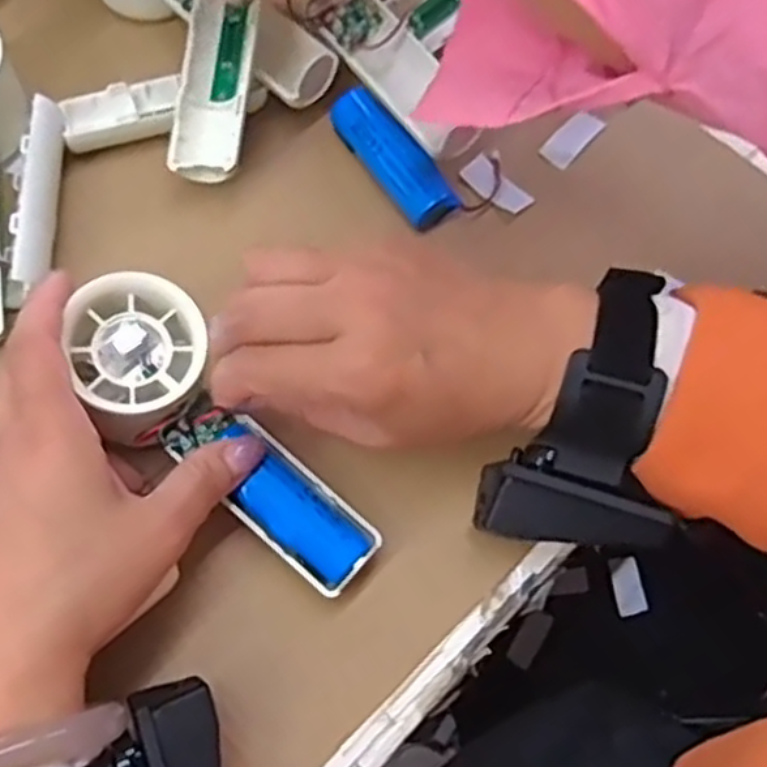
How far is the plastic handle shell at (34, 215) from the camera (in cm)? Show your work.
Edge pixels: (40, 94), (20, 308)
Real size ≈ 9.5 cm
Size in pixels = √((40 - 20)² + (308 - 94)²) = 215 px
Focal length ≈ 910 px
Distance = focal length × real size / size in pixels = 910 × 9.5 / 215 = 40.2 cm
